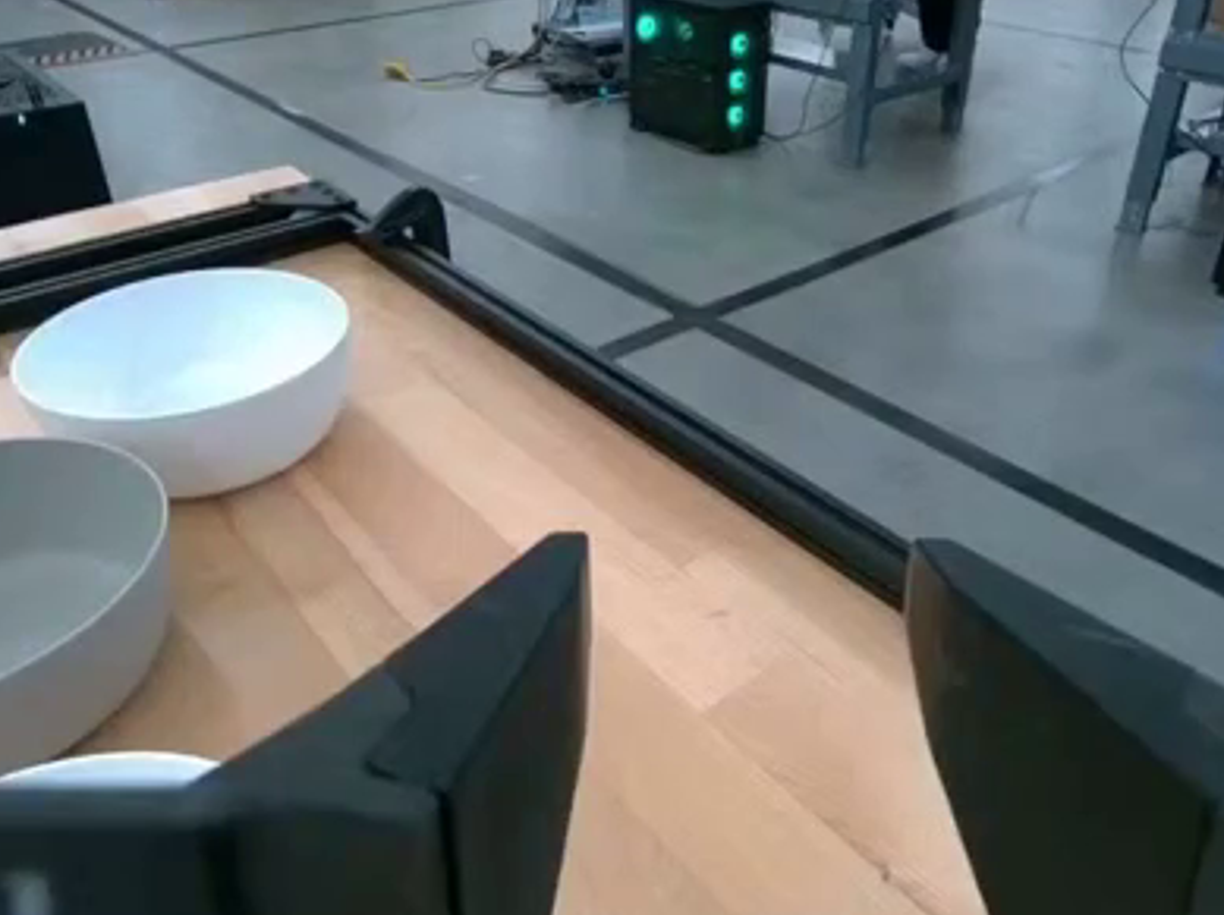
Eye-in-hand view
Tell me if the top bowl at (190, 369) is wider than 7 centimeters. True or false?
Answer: True.
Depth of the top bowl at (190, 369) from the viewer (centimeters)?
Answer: Roughly 55.8 centimeters.
